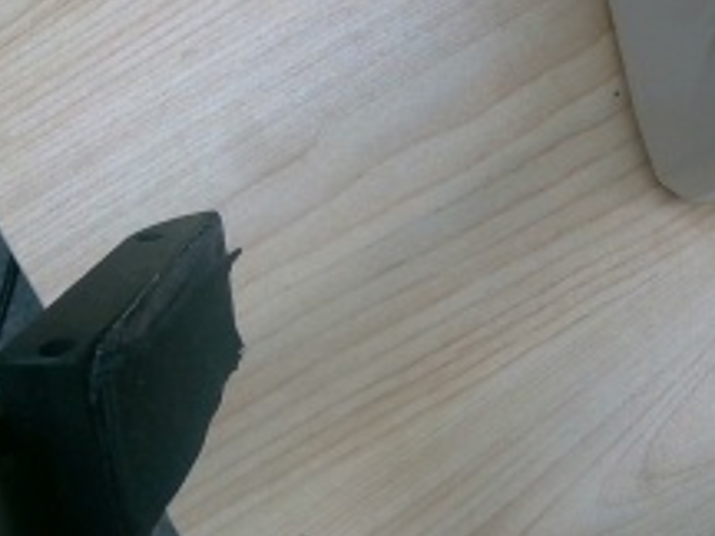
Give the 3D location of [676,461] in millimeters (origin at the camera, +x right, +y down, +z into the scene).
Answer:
(89, 54, 190)

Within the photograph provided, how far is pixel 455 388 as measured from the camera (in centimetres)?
19.6

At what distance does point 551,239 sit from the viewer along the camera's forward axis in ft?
0.65

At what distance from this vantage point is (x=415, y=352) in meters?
0.20

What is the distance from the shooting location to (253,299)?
0.20m

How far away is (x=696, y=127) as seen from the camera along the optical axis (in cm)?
15.9

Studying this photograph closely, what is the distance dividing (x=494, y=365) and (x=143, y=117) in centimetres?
12.0

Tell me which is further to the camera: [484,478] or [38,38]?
[38,38]

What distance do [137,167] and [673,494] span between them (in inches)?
6.88

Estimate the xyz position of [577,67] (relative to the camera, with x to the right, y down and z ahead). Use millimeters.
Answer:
(64, -59, 204)

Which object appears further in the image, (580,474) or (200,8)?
(200,8)

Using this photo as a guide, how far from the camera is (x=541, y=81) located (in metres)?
0.20

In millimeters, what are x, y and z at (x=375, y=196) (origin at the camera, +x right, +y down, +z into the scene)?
(6, -20, 204)

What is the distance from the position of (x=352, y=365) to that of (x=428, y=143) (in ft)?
0.22

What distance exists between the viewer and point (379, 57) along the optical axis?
20.8 cm

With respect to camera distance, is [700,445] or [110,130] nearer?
[700,445]

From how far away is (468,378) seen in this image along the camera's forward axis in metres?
0.20

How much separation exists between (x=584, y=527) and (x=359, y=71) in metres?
0.14

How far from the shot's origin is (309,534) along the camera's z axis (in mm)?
195
